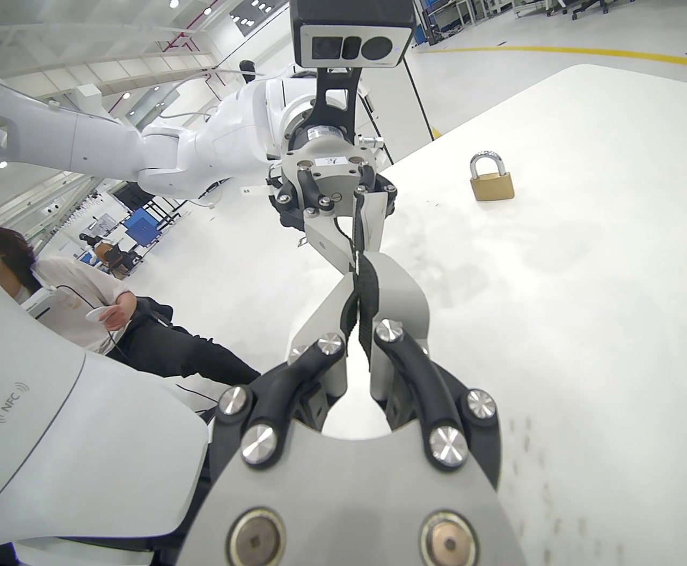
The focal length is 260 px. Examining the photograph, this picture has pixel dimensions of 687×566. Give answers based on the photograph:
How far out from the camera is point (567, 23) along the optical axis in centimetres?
279.7

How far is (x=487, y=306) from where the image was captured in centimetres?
23.0

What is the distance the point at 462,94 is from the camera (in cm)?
282.9

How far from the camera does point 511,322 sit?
8.24 inches

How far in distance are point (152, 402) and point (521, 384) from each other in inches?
16.73

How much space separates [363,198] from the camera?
0.564 ft

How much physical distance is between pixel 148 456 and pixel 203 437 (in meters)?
0.083

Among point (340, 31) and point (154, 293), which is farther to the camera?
point (154, 293)

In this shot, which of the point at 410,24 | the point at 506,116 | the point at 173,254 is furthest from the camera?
the point at 173,254

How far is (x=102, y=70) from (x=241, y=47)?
285.3 centimetres

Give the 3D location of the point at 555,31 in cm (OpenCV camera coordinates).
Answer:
(256.2, -296.5, 280.8)

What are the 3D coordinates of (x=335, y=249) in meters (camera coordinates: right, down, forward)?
(-0.007, -0.014, 0.162)

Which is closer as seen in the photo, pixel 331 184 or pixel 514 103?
pixel 331 184

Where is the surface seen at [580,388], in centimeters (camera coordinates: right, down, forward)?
(15.0, 7.7, 15.5)

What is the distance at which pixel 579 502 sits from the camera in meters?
0.120

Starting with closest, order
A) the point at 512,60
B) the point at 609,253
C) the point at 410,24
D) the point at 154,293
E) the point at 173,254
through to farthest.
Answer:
the point at 410,24
the point at 609,253
the point at 512,60
the point at 154,293
the point at 173,254

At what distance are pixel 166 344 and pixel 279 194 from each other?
104.1 cm

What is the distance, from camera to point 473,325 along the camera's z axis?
0.741 feet

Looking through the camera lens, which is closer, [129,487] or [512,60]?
[129,487]

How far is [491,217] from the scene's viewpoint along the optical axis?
303 millimetres

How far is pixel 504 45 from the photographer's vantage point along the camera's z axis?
3335 millimetres

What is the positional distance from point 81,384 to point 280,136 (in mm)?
357

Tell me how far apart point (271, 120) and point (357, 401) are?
0.325 metres
